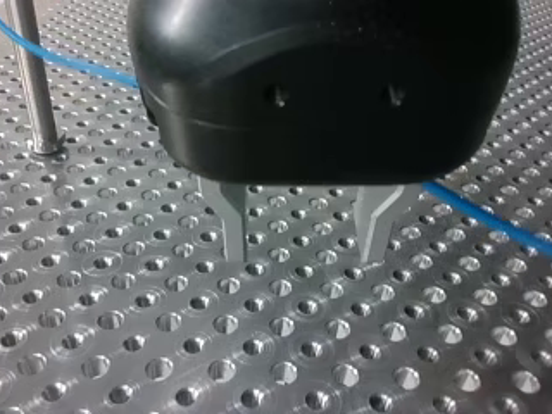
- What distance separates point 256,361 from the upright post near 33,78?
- around 17.5 centimetres
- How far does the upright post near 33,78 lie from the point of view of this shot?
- around 25.1 centimetres
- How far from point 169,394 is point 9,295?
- around 7.5 centimetres
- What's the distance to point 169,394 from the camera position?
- around 16.0 centimetres
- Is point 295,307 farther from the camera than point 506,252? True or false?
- false
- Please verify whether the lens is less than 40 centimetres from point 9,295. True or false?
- true
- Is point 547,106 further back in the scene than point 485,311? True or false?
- true
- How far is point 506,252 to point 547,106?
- around 19.1 centimetres
